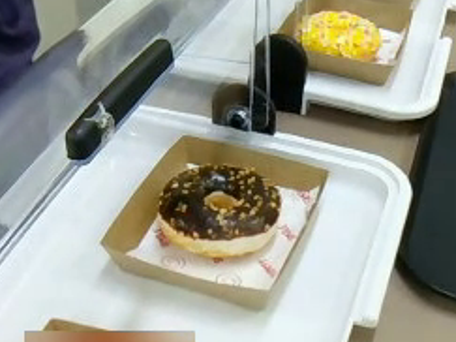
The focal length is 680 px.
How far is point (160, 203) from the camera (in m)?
0.508
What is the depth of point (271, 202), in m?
0.522
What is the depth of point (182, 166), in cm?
56.5
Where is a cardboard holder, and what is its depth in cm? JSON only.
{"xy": [291, 173], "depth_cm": 56.3}
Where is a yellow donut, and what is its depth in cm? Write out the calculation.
Location: (333, 32)
Endpoints: (301, 27), (379, 40)
Size in pixels = √((379 - 301)² + (40 - 27)²) = 79 px
Real size ≈ 8.5 cm
Distance from the camera = focal length × real size / size in pixels = 680 × 8.5 / 79 = 73.2 cm
